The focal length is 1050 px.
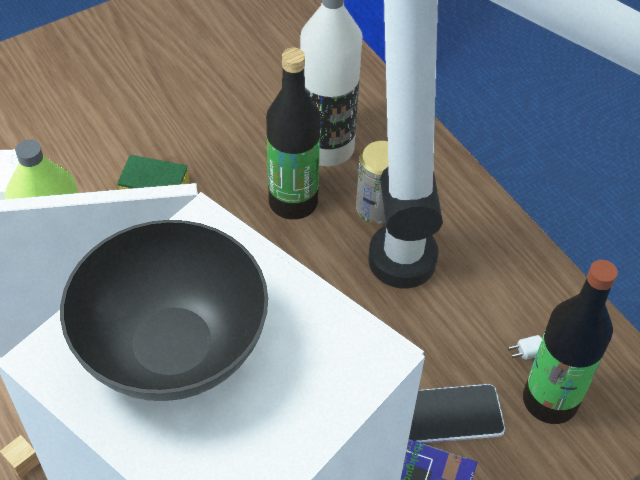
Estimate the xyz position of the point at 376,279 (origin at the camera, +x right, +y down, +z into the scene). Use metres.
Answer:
(0.082, 0.057, 1.530)

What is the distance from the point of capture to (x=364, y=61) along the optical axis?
1.800m

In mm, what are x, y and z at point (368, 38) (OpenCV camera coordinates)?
(122, -508, 2652)

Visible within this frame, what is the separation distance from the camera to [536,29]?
2.766 meters

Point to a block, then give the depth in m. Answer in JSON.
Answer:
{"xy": [20, 456], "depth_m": 1.319}

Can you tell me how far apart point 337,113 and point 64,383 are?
2.644ft

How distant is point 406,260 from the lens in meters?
1.498

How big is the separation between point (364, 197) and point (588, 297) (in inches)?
17.41

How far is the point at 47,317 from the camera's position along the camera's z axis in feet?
3.629

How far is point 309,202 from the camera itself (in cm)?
157.4

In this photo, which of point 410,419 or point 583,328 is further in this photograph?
point 583,328

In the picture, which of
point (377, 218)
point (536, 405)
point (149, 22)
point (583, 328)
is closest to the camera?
point (583, 328)

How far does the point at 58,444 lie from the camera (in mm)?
901

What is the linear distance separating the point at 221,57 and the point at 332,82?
35.4cm

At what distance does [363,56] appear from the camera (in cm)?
180.8

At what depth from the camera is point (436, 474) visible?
1283 millimetres

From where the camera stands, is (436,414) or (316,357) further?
(436,414)

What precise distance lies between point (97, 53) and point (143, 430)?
3.613ft
